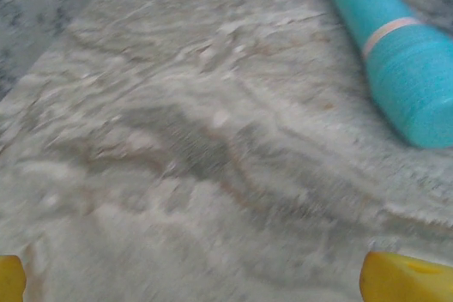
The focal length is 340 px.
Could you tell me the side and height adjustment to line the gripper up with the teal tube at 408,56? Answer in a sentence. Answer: The end effector points straight at the teal tube at 408,56 after shifting 11.0 cm to the right and 4.0 cm up.
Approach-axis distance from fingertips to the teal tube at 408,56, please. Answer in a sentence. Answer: Only counting the approach direction, the teal tube at 408,56 is forward of the fingertip plane by 10.3 cm.
